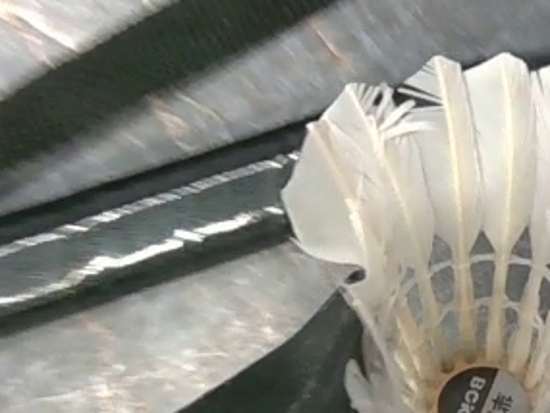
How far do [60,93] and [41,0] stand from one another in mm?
21

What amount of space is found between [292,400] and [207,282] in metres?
0.115

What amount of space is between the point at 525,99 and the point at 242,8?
85 millimetres

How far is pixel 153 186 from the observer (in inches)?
7.40

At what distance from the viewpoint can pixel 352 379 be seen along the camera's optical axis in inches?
4.10

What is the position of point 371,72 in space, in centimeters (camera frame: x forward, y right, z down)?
(19.3, 2.3, -3.1)

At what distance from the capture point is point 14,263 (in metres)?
0.190

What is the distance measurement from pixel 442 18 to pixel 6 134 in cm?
9.9

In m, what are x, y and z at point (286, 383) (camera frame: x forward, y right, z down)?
(0.096, 0.002, 0.020)

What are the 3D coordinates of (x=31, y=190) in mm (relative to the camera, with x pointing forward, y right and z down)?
(201, -51, -4)

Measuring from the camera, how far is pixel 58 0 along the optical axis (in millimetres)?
199

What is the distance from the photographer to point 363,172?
0.134 m

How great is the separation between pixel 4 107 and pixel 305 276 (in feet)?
0.247

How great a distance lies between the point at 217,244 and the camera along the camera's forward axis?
188 mm

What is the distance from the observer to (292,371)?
0.099 m

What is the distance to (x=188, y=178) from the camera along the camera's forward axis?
0.187m

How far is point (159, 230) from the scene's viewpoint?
0.610ft

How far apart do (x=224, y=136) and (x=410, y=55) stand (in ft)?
0.151
